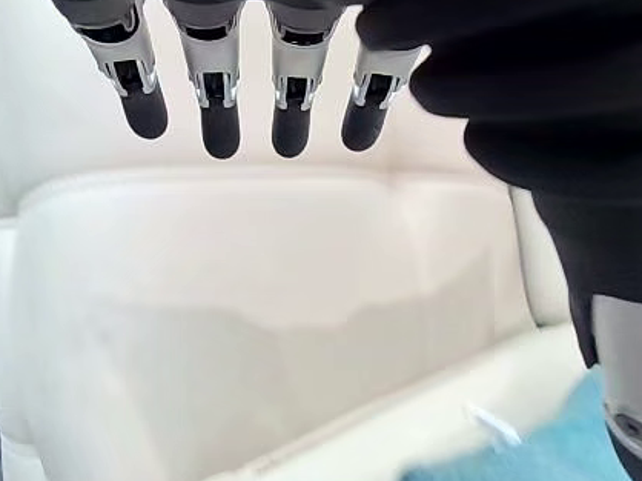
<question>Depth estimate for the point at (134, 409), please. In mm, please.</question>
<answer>The point at (134, 409) sits 279 millimetres from the camera.</answer>
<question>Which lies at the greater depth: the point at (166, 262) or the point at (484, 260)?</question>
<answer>In this photo, of the point at (166, 262) and the point at (484, 260), the more distant one is the point at (484, 260).</answer>
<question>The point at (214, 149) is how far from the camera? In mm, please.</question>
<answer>From the viewpoint of this photo, the point at (214, 149) is 185 millimetres away.</answer>
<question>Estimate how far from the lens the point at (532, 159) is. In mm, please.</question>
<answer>In this image, the depth of the point at (532, 159) is roughly 61 millimetres.</answer>
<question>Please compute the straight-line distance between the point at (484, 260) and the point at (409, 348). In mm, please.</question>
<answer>Measured point to point, the point at (484, 260) and the point at (409, 348) are 153 millimetres apart.</answer>
